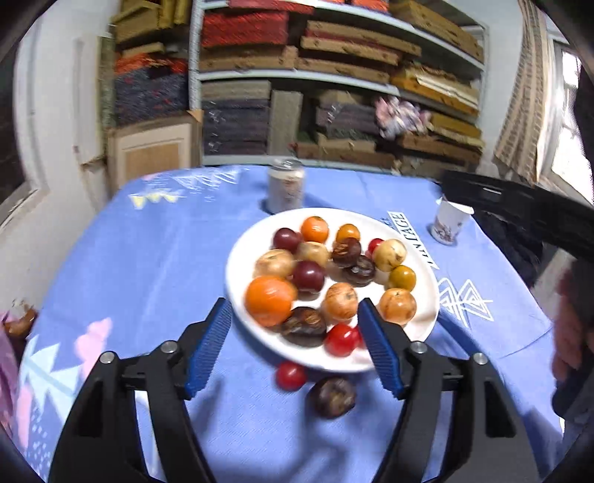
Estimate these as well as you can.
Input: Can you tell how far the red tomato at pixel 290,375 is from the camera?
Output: 0.170 meters
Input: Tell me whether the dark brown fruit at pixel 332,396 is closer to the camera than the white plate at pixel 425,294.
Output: yes
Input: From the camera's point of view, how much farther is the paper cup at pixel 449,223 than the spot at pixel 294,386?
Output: 0.177 meters
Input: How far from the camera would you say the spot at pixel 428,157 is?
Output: 1.201 meters
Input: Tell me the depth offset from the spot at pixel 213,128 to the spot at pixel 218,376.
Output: -0.957 meters
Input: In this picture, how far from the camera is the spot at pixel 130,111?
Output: 0.996 meters
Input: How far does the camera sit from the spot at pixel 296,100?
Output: 1.095 meters
